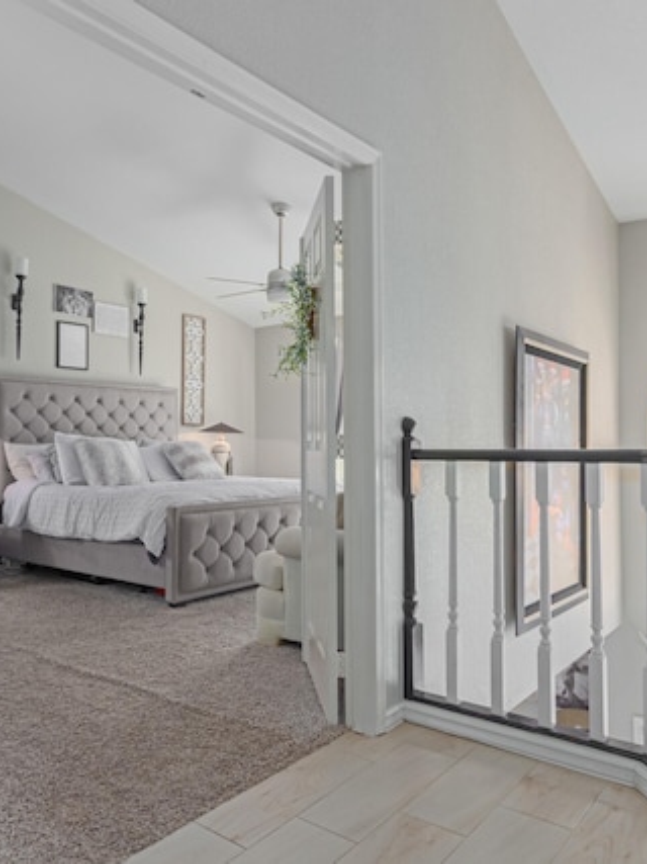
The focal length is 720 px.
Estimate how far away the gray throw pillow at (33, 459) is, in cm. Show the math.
Edge pixels: (6, 462), (52, 462)
Physical size: about 36.4 cm
Apparent size = 52 - 6 = 46 px
Distance = focal length * physical size / apparent size = 720 * 36.4 / 46 = 569.7 cm
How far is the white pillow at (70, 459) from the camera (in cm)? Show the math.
Edge pixels: (69, 433), (70, 485)
Physical size: about 38.8 cm
Apparent size = sqrt((70 - 69)^2 + (485 - 433)^2) = 52 px
Distance = focal length * physical size / apparent size = 720 * 38.8 / 52 = 537.2 cm
